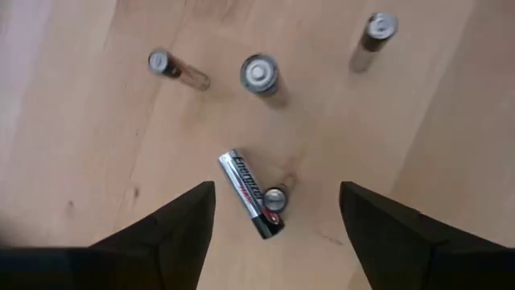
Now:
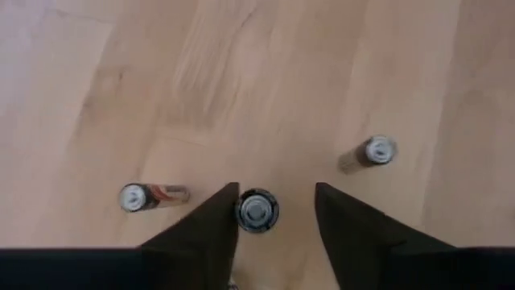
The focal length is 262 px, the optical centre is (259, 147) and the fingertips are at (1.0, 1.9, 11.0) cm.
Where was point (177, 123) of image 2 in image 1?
[203, 14]
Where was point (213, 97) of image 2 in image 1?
out of view
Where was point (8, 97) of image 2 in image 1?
out of view
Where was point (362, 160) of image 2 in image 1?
[367, 43]
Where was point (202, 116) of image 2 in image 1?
[226, 8]
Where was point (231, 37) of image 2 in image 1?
out of view
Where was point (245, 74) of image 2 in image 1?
out of view
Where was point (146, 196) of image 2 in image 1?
[168, 59]
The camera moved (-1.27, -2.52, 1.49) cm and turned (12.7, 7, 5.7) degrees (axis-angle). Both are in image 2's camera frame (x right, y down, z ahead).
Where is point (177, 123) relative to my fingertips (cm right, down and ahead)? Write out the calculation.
Same point in image 1: (203, 14)
Lens distortion: small
Without the rotation = (203, 14) rotated by (-12.7, -7, -5.7) degrees = (165, 85)
Shift in y = 85 - 123 = -38 px
Pixels from centre = 85 - 147 = -62 px
Depth = (focal length * move down - pixels from centre * move ahead) / shift = (262 * (-2.52) - (-62) * 1.49) / (-38) = (-660.24 - (-92.38)) / (-38) = -567.86 / (-38) = 14.9 cm
Right of the camera = (x - centre x) * depth / focal length = (177 - 259) * 14.9 / 262 = -4.7 cm
Down from the camera = (y - centre y) * depth / focal length = (123 - 147) * 14.9 / 262 = -1.4 cm
Offset = (right, down, depth) - fingertips = (-4.7, -1.4, 14.9) - (1.0, 1.9, 11.0) = (-5.7, -3.3, 3.9) cm
If I closed now, would that point be between the fingertips? no
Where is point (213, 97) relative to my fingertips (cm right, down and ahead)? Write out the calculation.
Same point in image 1: out of view, so can't triangulate
Depth ≈ 14.7 cm
Right of the camera = (x - centre x) * depth / focal length = (213 - 259) * 14.7 / 262 = -2.6 cm
Down from the camera = (y - centre y) * depth / focal length = (97 - 147) * 14.7 / 262 = -2.8 cm
Offset = (right, down, depth) - fingertips = (-2.6, -2.8, 14.7) - (1.0, 1.9, 11.0) = (-3.6, -4.7, 3.7) cm
If I closed now, would that point be between the fingertips? no
